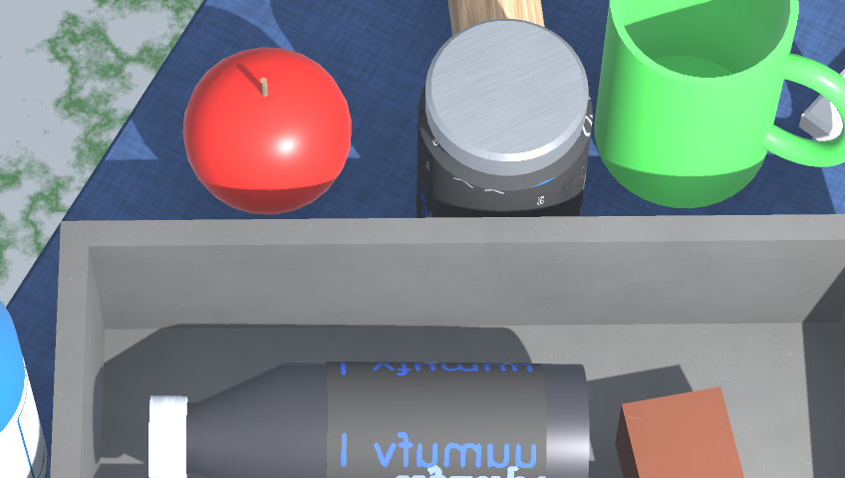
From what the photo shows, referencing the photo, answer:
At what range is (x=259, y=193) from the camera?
3.851 ft

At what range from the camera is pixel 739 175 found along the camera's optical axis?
1.204 metres

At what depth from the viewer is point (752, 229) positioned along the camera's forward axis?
1127mm

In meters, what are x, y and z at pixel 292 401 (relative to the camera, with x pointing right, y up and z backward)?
(-0.045, -0.057, -1.092)

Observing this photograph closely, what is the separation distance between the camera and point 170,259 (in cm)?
113.2

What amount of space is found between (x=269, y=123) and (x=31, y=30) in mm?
805

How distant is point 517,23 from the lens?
44.50 inches

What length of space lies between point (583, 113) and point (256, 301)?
0.479ft

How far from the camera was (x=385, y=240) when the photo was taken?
112.4 centimetres

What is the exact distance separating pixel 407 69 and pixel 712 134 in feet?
0.466

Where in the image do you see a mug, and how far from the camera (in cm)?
(703, 119), 114.9 cm

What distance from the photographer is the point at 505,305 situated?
117.2cm

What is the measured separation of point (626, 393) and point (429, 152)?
0.125m

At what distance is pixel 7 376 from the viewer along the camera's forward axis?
102.8cm

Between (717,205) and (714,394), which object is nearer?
(714,394)

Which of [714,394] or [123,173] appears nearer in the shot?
[714,394]

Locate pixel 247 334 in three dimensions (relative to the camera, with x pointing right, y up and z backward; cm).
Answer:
(-6.6, -3.6, -118.6)
